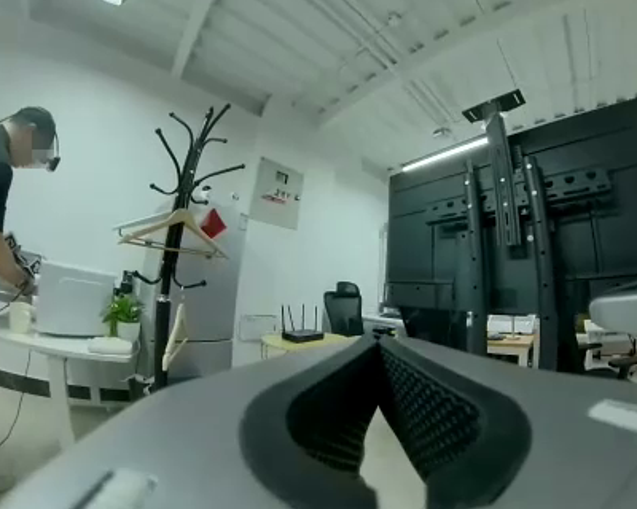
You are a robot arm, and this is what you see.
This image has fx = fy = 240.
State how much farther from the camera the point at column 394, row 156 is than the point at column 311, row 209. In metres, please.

0.69

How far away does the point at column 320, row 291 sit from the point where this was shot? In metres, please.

2.44

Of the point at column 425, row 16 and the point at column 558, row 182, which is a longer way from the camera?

point at column 425, row 16

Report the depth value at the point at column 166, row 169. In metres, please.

1.78

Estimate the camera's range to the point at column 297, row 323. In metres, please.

2.23

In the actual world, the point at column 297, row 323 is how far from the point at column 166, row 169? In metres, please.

1.71

